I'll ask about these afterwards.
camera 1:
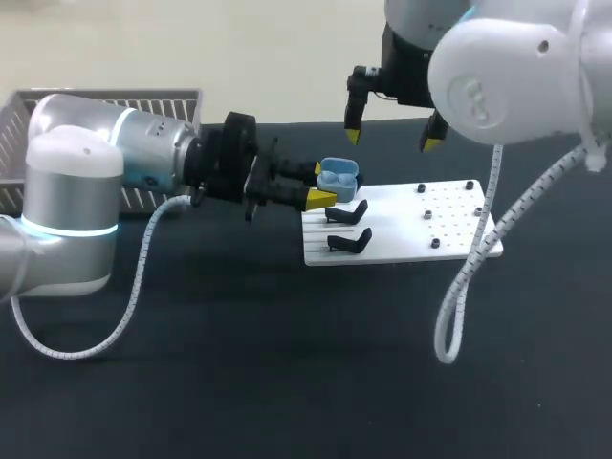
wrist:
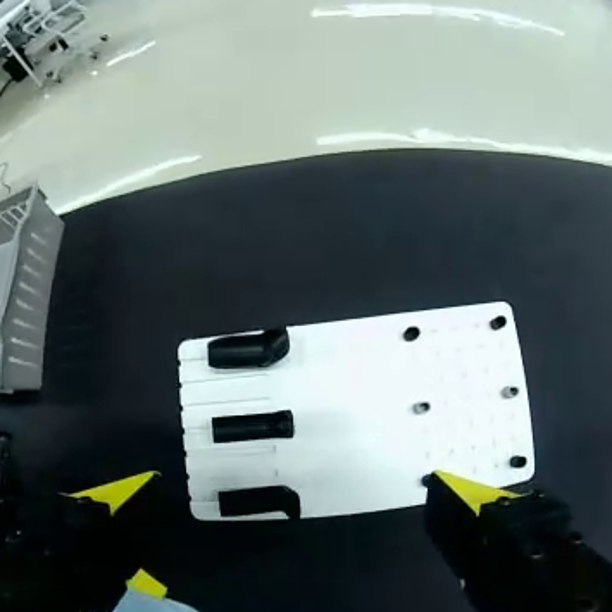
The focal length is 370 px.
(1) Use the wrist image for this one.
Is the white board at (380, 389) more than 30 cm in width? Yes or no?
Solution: no
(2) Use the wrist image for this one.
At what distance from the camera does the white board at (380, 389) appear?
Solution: 28.6 cm
